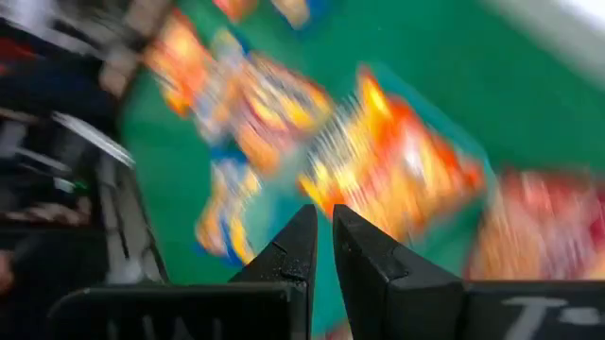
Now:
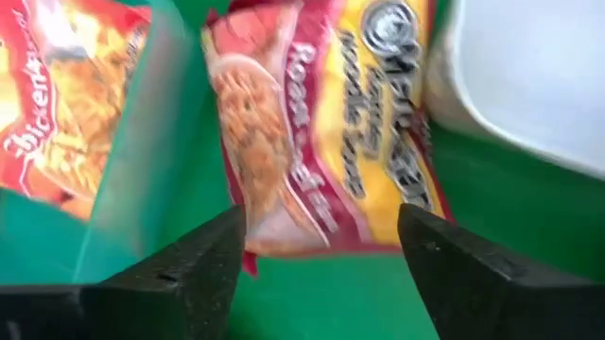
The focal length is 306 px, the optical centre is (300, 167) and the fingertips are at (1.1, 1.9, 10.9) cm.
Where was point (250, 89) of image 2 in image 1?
[521, 250]
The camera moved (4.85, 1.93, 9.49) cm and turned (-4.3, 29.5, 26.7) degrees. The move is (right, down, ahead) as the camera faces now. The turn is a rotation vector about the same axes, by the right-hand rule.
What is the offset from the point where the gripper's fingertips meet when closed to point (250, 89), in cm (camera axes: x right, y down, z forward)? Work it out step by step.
Same point in image 1: (521, 250)
Lens distortion: small
Corrected for the turn = (521, 250) rotated by (4.3, -29.5, -26.7) degrees = (343, 158)
Shift in x = 343 - 250 = 93 px
Pixels from centre = 343 - 300 = 43 px
Depth = (focal length * move right - pixels from centre * move ahead) / shift = (306 * 4.85 - 43 * 9.49) / 93 = (1484.1 - 408.07) / 93 = 1076.03 / 93 = 11.6 cm
Right of the camera = (x - centre x) * depth / focal length = (250 - 300) * 11.6 / 306 = -1.9 cm
Down from the camera = (y - centre y) * depth / focal length = (89 - 167) * 11.6 / 306 = -3.0 cm
Offset = (right, down, depth) - fingertips = (-1.9, -3.0, 11.6) - (1.1, 1.9, 10.9) = (-3.0, -4.9, 0.7) cm
Would the fingertips close on that exact spot? no
